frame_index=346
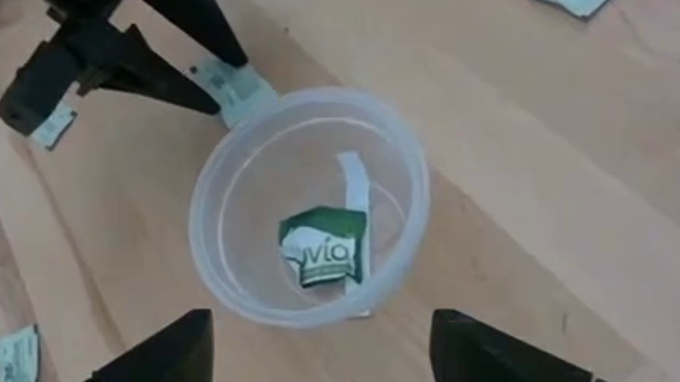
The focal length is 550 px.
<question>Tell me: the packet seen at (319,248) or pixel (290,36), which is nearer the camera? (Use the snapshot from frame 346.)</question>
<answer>packet seen at (319,248)</answer>
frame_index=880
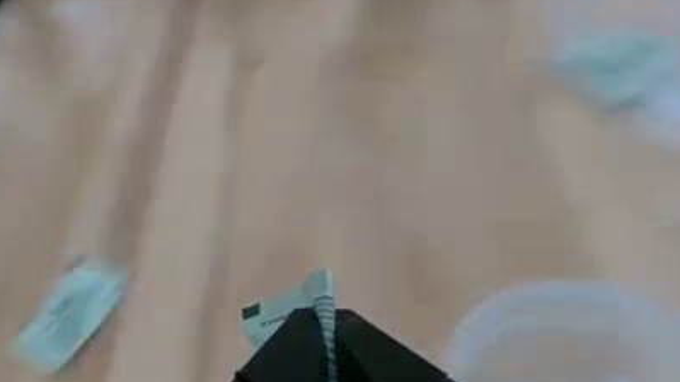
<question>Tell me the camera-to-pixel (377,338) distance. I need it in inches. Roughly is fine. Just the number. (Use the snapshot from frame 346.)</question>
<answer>10</answer>
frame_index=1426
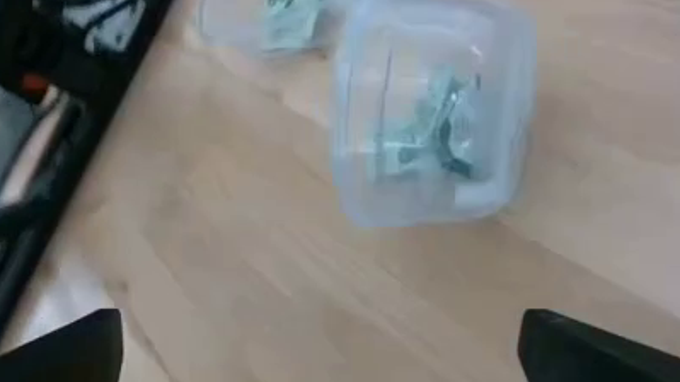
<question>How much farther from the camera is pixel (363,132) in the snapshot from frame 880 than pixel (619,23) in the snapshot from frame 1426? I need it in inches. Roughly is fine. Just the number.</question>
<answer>4</answer>
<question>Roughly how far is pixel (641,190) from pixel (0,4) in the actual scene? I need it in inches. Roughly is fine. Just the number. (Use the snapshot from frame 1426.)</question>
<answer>17</answer>
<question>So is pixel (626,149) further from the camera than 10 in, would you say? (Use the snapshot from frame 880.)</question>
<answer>Yes</answer>
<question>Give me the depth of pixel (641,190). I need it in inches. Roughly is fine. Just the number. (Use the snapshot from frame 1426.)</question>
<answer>9</answer>
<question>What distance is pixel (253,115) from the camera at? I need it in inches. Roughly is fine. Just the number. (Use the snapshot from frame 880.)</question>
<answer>14</answer>
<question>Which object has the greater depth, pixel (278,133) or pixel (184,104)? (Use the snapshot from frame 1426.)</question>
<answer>pixel (184,104)</answer>
